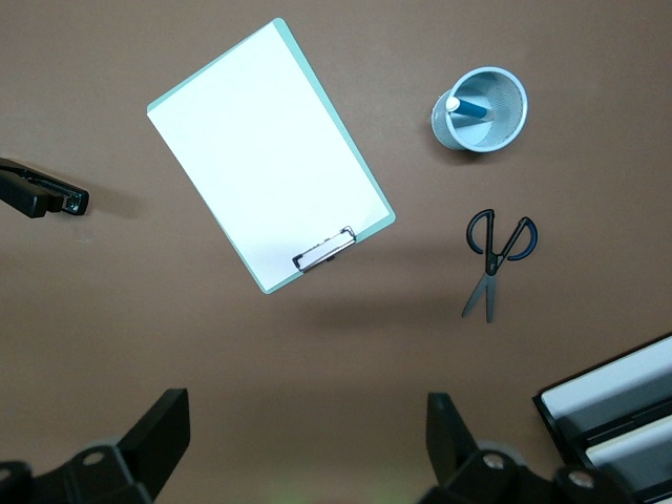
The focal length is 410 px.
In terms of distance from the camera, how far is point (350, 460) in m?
0.649

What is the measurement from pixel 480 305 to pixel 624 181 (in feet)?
0.836

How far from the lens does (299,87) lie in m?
0.542

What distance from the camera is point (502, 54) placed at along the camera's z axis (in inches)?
20.61

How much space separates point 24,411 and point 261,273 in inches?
18.33

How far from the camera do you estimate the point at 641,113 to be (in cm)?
52.9

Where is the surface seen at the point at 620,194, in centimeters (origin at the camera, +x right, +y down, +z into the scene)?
(38.5, -8.1, 55.0)

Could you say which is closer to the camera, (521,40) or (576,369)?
(521,40)

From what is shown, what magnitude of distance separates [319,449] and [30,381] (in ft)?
1.563

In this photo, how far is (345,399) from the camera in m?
0.628

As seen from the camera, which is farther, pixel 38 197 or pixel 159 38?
pixel 159 38

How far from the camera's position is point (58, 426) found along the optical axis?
26.01 inches

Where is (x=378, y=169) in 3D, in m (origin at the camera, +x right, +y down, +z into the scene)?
(0.055, -0.116, 0.559)

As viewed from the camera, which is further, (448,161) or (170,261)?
(170,261)

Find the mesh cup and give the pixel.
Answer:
(482, 109)

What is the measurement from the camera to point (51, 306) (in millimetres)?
620

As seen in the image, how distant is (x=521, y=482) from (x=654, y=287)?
62.1 centimetres

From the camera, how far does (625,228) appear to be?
0.558m
